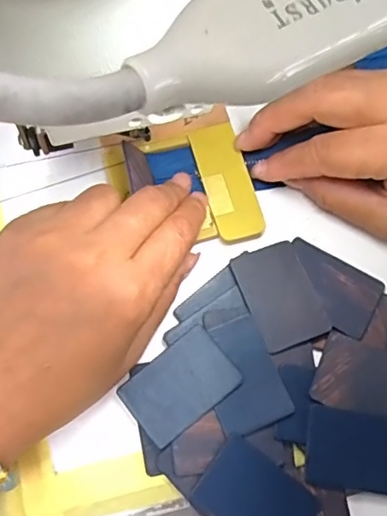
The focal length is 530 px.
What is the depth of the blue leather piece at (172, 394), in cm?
25.4
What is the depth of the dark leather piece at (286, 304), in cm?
26.5
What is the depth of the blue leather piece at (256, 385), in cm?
25.3
